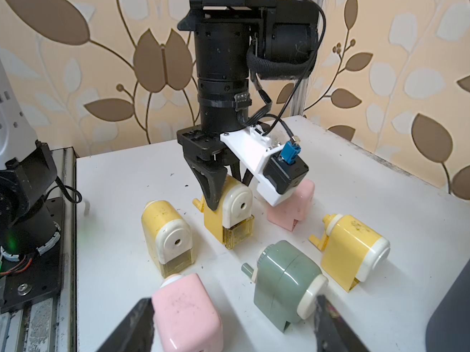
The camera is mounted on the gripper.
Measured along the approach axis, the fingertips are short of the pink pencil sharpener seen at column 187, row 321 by 8.0 cm.
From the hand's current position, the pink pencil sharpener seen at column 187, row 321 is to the left.
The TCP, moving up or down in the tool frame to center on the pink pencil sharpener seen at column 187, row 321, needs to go 12.0 cm down.
